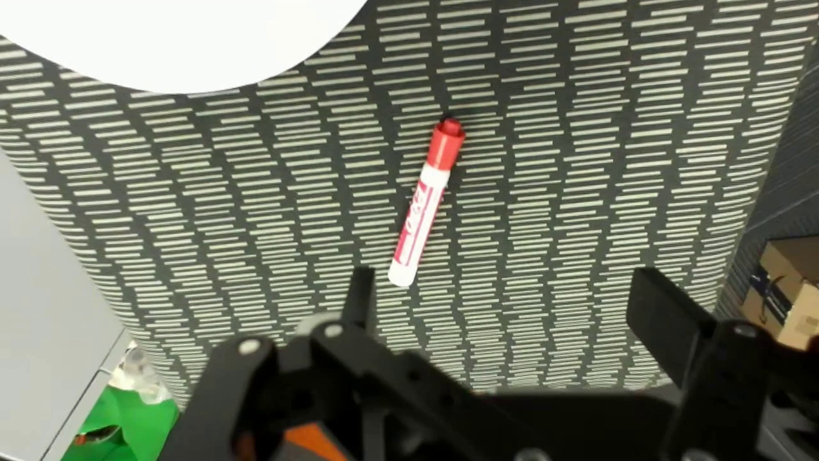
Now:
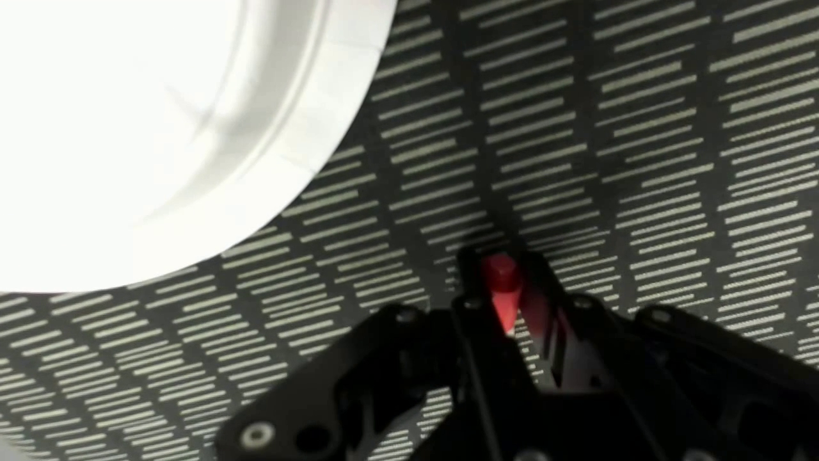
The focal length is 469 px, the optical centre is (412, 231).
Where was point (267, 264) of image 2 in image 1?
[286, 97]
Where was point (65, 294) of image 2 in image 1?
[143, 93]
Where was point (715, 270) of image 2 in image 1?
[563, 158]
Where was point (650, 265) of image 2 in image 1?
[524, 147]
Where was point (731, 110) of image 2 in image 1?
[575, 49]
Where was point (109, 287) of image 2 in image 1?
[177, 92]
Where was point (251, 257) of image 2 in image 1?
[277, 89]
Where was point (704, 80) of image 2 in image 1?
[562, 26]
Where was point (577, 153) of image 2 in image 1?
[488, 57]
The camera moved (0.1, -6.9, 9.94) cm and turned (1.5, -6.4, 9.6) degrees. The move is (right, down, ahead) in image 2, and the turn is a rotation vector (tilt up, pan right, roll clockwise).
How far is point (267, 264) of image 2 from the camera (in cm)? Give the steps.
Same point in image 1: (286, 97)
Lens distortion: small
With the camera's turn undone = (286, 97) rotated by (-1.5, 6.4, -9.6) degrees = (322, 131)
Disparity in y = 131 - 264 = -133 px
Pixels from centre = 131 - 231 = -100 px
Depth = (focal length × move down - pixels from centre × move ahead) / disparity = (469 × (-6.9) - (-100) × 9.94) / (-133) = (-3236.1 - (-994)) / (-133) = -2242.1 / (-133) = 16.9 cm
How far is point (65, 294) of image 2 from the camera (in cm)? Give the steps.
Same point in image 1: (143, 93)
Lens distortion: small
With the camera's turn undone = (143, 93) rotated by (-1.5, 6.4, -9.6) degrees = (193, 153)
Disparity in y = 153 - 294 = -141 px
Pixels from centre = 153 - 231 = -78 px
Depth = (focal length × move down - pixels from centre × move ahead) / disparity = (469 × (-6.9) - (-78) × 9.94) / (-141) = (-3236.1 - (-775.32)) / (-141) = -2460.78 / (-141) = 17.5 cm
